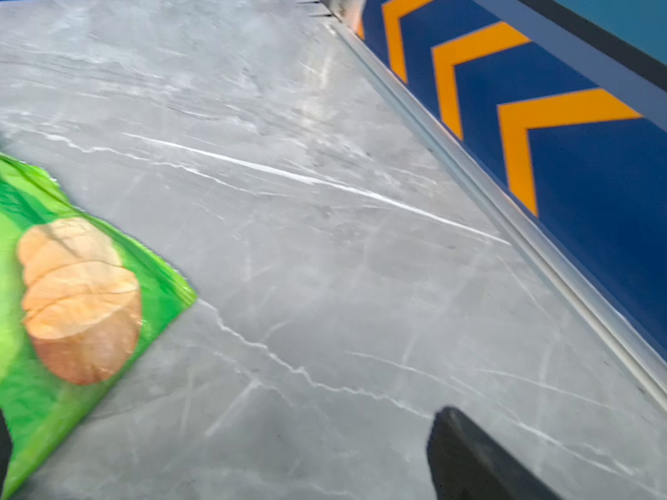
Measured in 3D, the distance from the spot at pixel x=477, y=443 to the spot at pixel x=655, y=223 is 26.4cm.
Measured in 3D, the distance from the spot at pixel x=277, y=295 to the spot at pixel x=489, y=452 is 13.3cm.
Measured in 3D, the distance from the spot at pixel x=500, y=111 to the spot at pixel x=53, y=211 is 32.8cm.
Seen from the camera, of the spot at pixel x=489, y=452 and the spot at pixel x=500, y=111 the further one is the spot at pixel x=500, y=111.
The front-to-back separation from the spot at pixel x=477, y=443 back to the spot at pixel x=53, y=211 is 9.4cm.
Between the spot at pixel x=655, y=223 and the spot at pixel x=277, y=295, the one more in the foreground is the spot at pixel x=277, y=295.
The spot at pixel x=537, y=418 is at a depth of 21.8cm.
